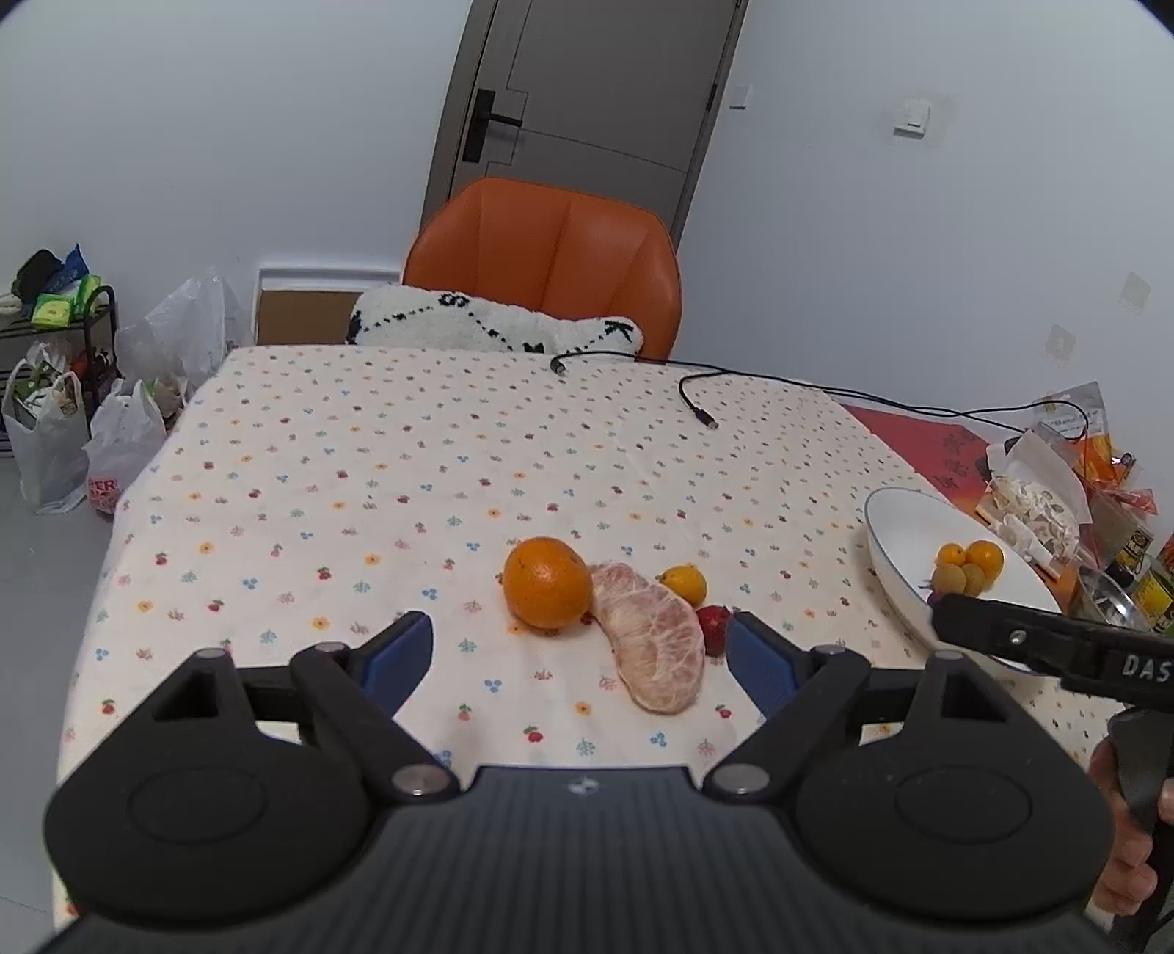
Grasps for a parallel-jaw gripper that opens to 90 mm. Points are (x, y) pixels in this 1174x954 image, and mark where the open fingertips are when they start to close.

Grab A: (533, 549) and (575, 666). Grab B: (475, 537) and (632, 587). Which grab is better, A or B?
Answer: A

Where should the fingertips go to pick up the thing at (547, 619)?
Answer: [[455, 580], [628, 627]]

